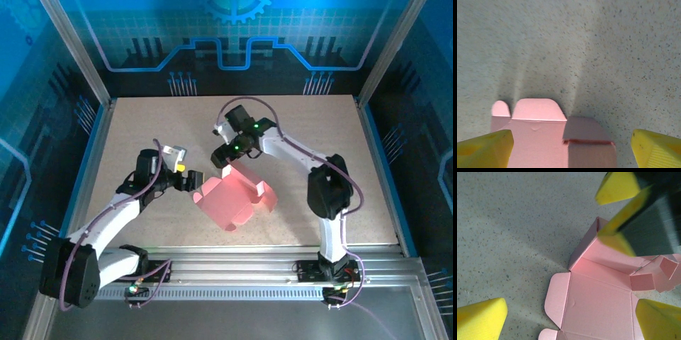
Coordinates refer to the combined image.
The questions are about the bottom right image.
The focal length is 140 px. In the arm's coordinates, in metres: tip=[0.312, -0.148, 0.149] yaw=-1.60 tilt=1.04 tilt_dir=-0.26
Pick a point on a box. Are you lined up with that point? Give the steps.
Box: pixel (597, 301)
Going straight down, the gripper lands at: (537, 321)
Offset right in the picture ≈ 0.107 m
Offset up in the picture ≈ 0.038 m
Picture right, in the arm's axes = (cos(yaw), sin(yaw)) = (cos(-1.60), sin(-1.60)) = (-0.029, -1.000)
Picture up, in the arm's axes = (-sin(yaw), cos(yaw)) = (1.000, -0.029)
Move = offset right × picture right + offset up × picture up = 0.107 × (-0.029, -1.000) + 0.038 × (1.000, -0.029) = (0.035, -0.108) m
Goal = tip + move = (0.312, -0.148) + (0.035, -0.108) = (0.347, -0.256) m
Distance to move = √(0.035² + (-0.108)²) = 0.114 m
Lined up (within 0.02 m)? 0.114 ≥ 0.02, so no
